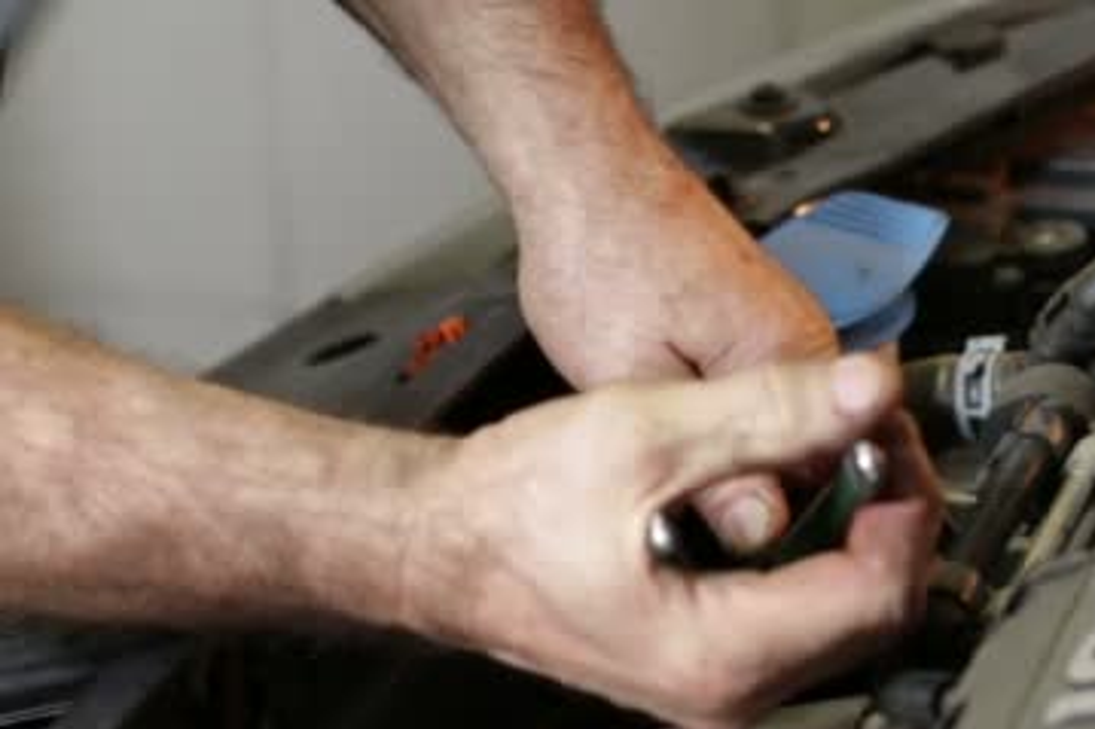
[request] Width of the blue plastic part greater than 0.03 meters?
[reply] Yes
